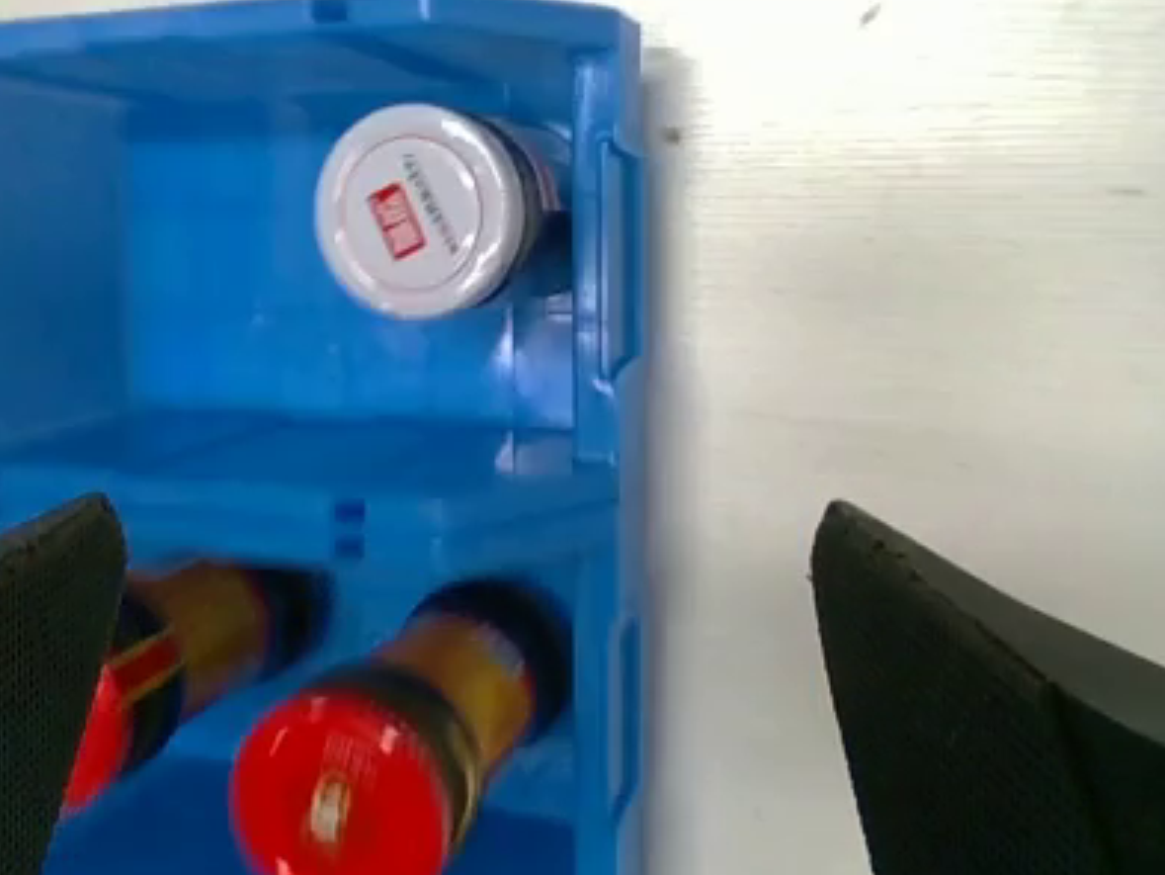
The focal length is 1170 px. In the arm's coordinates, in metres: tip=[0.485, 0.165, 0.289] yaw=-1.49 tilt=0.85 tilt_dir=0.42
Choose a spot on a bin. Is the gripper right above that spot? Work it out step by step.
Bin: at (13, 235)
Spot straight below the gripper: (774, 375)
Error right in the image ~ -0.265 m
Error up in the image ~ 0.046 m
Image right, in the arm's axes = (cos(yaw), sin(yaw)) = (cos(-1.49), sin(-1.49)) = (0.081, -0.997)
Image up, in the arm's axes = (-sin(yaw), cos(yaw)) = (0.997, 0.081)
Move = error right * image right + error up * image up = -0.265 * (0.081, -0.997) + 0.046 * (0.997, 0.081) = (0.024, 0.268) m
New position = tip + move = (0.485, 0.165) + (0.024, 0.268) = (0.509, 0.433) m
Distance to move = sqrt(0.024**2 + 0.268**2) = 0.269 m
Lined up (within 0.02 m)? 0.269 >= 0.02, so no
